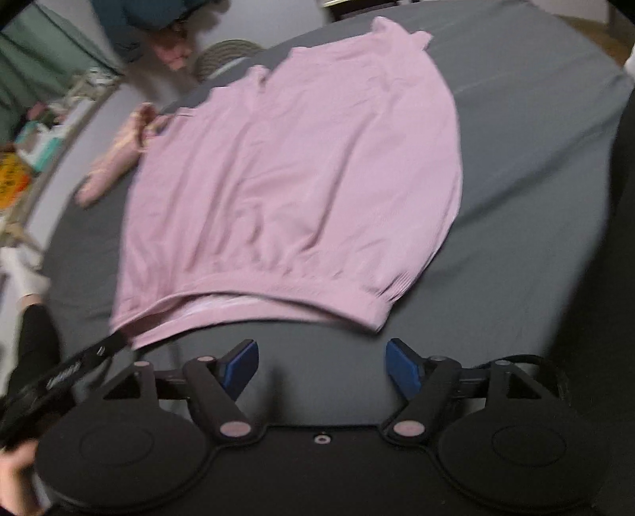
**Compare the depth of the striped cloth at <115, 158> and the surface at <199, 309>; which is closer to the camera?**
The surface at <199, 309>.

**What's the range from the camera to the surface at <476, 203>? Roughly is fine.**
About 200 millimeters.

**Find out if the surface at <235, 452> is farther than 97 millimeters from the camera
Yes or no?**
No.

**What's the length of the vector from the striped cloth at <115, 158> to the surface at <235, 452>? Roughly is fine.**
About 623 millimeters.

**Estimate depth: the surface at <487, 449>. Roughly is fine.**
About 44 millimeters.

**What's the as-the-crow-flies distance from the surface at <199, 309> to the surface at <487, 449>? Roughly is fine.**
About 242 millimeters.

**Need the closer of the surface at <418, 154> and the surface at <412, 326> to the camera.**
The surface at <412, 326>.

